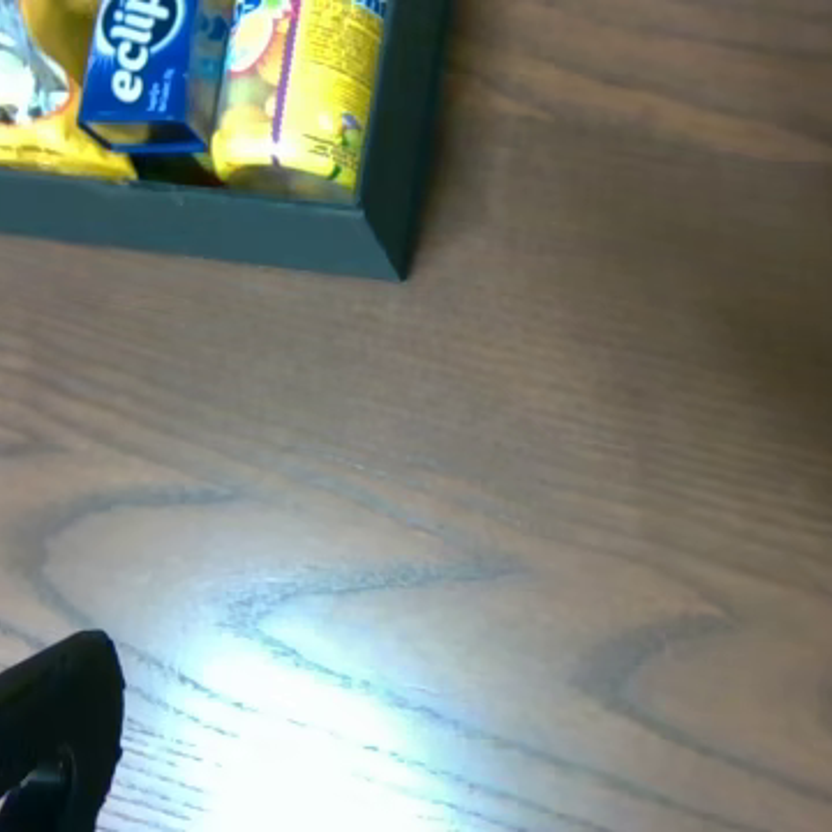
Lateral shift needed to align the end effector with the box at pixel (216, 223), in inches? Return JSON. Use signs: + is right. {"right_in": -3.6}
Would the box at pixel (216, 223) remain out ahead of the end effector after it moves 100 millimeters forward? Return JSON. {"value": true}
